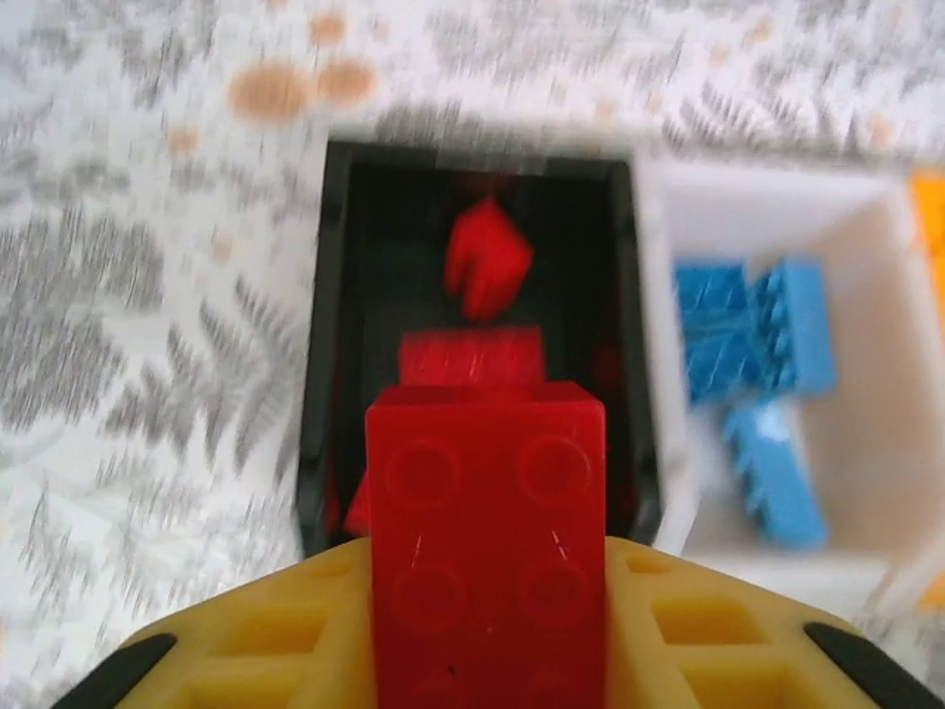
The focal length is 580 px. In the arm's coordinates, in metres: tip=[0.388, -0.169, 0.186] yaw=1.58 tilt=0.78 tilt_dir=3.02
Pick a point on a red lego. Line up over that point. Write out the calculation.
Red lego: pixel (489, 533)
Going straight down, the gripper lands at: (488, 565)
Gap right in the image ≈ -0.003 m
Gap up in the image ≈ 0.004 m
Image right, in the arm's axes = (cos(yaw), sin(yaw)) = (cos(1.58), sin(1.58)) = (-0.009, 1.000)
Image up, in the arm's axes = (-sin(yaw), cos(yaw)) = (-1.000, -0.009)
Move = gap right × image right + gap up × image up = -0.003 × (-0.009, 1.000) + 0.004 × (-1.000, -0.009) = (-0.004, -0.003) m
Target = tip + move = (0.388, -0.169) + (-0.004, -0.003) = (0.384, -0.172) m
Distance to move = √((-0.004)² + (-0.003)²) = 0.005 m
Already lined up (within 0.02 m)? 0.005 < 0.02, so yes
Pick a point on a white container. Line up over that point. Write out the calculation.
White container: pixel (656, 370)
Going straight down, the gripper lands at: (488, 565)
Gap right in the image ≈ 0.072 m
Gap up in the image ≈ 0.061 m
Image right, in the arm's axes = (cos(yaw), sin(yaw)) = (cos(1.58), sin(1.58)) = (-0.009, 1.000)
Image up, in the arm's axes = (-sin(yaw), cos(yaw)) = (-1.000, -0.009)
Move = gap right × image right + gap up × image up = 0.072 × (-0.009, 1.000) + 0.061 × (-1.000, -0.009) = (-0.062, 0.071) m
Target = tip + move = (0.388, -0.169) + (-0.062, 0.071) = (0.326, -0.098) m
Distance to move = √((-0.062)² + 0.071²) = 0.094 m
Already lined up (within 0.02 m)? 0.094 ≥ 0.02, so no
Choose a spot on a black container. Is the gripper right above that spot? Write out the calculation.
Black container: pixel (328, 341)
Going straight down, the gripper lands at: (488, 565)
Gap right in the image ≈ -0.041 m
Gap up in the image ≈ 0.069 m
Image right, in the arm's axes = (cos(yaw), sin(yaw)) = (cos(1.58), sin(1.58)) = (-0.009, 1.000)
Image up, in the arm's axes = (-sin(yaw), cos(yaw)) = (-1.000, -0.009)
Move = gap right × image right + gap up × image up = -0.041 × (-0.009, 1.000) + 0.069 × (-1.000, -0.009) = (-0.069, -0.042) m
Target = tip + move = (0.388, -0.169) + (-0.069, -0.042) = (0.319, -0.211) m
Distance to move = √((-0.069)² + (-0.042)²) = 0.081 m
Lined up (within 0.02 m)? 0.081 ≥ 0.02, so no
